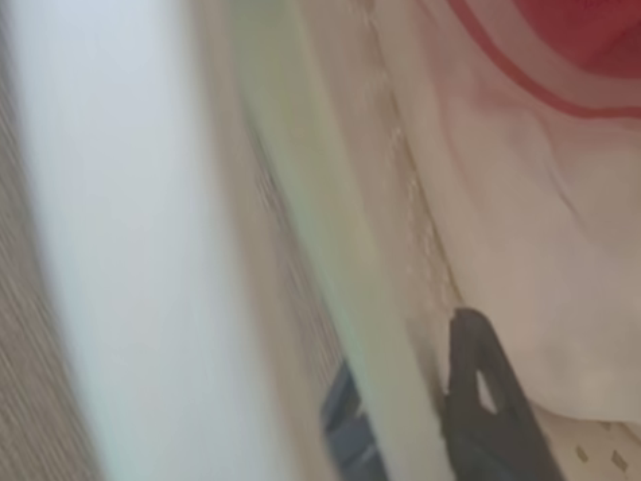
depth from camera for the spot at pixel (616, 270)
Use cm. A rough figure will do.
14 cm

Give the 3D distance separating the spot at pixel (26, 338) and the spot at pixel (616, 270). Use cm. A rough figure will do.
20 cm

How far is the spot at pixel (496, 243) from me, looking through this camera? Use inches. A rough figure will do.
6 in

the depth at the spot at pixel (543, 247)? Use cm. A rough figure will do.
15 cm

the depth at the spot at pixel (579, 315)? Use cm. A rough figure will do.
15 cm

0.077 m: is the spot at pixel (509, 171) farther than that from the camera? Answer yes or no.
Yes

